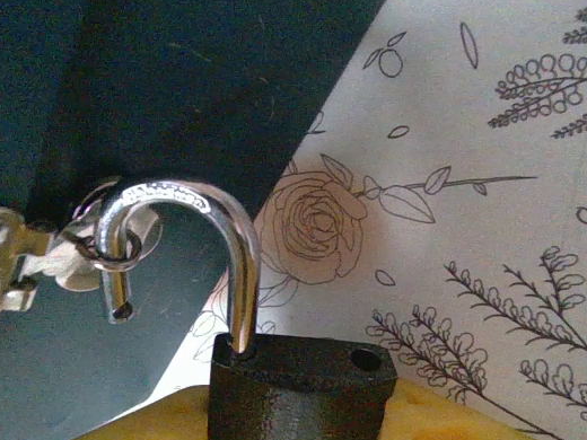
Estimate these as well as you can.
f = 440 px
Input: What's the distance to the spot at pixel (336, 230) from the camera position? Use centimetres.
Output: Its depth is about 10cm.
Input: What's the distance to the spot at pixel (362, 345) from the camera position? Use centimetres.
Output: 9cm.
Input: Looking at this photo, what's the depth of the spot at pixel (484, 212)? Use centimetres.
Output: Close to 8cm.
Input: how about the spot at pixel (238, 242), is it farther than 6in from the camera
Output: No.
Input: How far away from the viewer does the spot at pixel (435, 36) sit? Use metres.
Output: 0.08m.
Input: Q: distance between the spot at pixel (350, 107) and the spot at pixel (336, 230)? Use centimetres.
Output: It's about 3cm.
